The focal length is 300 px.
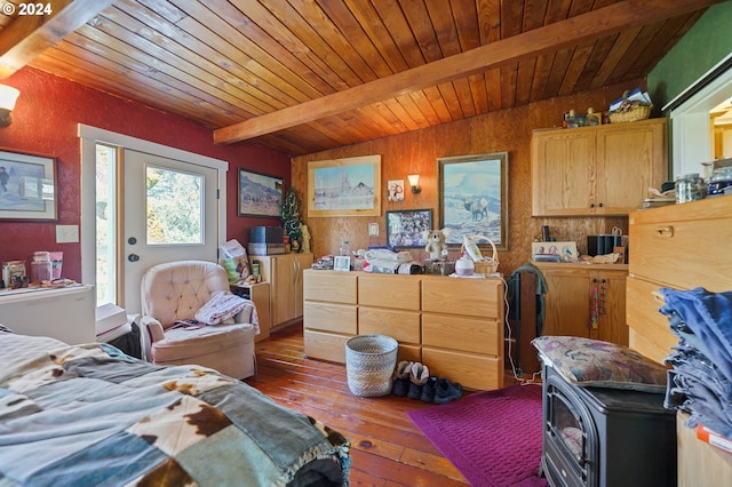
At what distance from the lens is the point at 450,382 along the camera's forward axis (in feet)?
7.55

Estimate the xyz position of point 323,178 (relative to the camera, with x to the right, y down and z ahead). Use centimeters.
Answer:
(-59, -89, 420)

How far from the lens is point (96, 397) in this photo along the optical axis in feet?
2.42

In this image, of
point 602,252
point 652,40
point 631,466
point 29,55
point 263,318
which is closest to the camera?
point 631,466

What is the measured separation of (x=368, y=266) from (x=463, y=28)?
1.86 meters

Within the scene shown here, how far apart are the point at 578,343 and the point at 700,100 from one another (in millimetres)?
2097

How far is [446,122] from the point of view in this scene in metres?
3.56

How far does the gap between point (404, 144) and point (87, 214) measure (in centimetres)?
314

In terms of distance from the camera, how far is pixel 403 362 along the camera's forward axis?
2434mm

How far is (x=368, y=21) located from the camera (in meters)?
1.82

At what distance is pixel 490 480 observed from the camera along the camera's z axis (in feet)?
4.86

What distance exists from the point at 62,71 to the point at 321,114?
1.80m

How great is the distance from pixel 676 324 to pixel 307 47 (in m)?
2.27

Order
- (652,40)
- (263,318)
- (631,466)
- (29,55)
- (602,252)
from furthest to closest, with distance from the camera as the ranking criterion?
(263,318) → (602,252) → (652,40) → (29,55) → (631,466)

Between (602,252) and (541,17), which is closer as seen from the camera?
(541,17)

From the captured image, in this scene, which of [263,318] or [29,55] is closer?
[29,55]

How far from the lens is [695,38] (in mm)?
2090

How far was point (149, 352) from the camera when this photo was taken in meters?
2.18

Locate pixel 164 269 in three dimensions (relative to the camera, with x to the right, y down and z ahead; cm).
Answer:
(-177, 23, 268)

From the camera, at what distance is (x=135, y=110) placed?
2.62 metres

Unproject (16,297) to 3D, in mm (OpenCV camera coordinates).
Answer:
(-1903, 296, 1658)

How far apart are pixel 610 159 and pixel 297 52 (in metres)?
2.75
